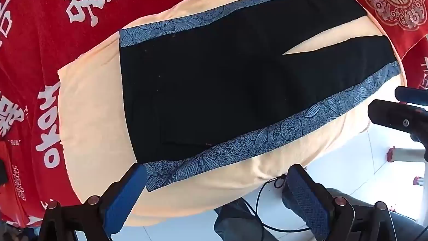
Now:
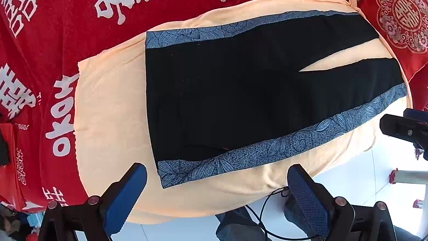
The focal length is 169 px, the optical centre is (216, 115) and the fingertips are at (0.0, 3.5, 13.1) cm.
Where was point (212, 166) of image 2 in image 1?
[195, 164]
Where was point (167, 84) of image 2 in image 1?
[142, 82]
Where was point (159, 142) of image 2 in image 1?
[139, 143]
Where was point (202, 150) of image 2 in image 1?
[183, 149]
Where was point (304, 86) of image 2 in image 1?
[288, 70]
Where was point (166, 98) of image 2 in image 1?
[142, 96]
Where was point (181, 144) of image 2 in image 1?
[162, 144]
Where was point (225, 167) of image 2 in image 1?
[209, 164]
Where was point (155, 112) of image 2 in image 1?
[132, 112]
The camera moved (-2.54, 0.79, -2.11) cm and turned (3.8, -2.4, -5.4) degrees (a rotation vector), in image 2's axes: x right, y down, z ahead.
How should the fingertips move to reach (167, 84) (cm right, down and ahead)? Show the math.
Same point in image 1: (142, 82)
Lens distortion: too large to triangulate
Depth by eye ≈ 35.5 cm
Right of the camera ≈ -10.7 cm
Down from the camera ≈ -6.7 cm
From the fingertips = (right, down, depth) − fingertips = (-10.7, -6.7, 35.5) − (0.0, 3.5, 13.1) = (-10.7, -10.2, 22.4) cm
Between the fingers? no
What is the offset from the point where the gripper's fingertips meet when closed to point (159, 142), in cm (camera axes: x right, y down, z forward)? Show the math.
Same point in image 1: (139, 143)
Lens distortion: too large to triangulate
Depth by eye ≈ 31.0 cm
Right of the camera ≈ -10.8 cm
Down from the camera ≈ 5.1 cm
From the fingertips = (right, down, depth) − fingertips = (-10.8, 5.1, 31.0) − (0.0, 3.5, 13.1) = (-10.8, 1.6, 17.9) cm
Between the fingers? no
